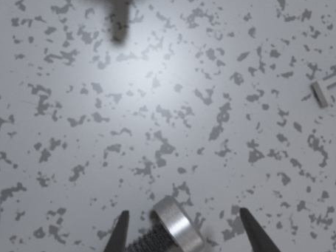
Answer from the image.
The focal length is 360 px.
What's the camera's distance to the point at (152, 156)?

9.2 inches

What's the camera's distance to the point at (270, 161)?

9.6 inches

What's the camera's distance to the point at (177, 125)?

9.4 inches

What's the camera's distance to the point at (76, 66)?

9.2 inches

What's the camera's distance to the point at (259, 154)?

9.6 inches

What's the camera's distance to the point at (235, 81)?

9.7 inches

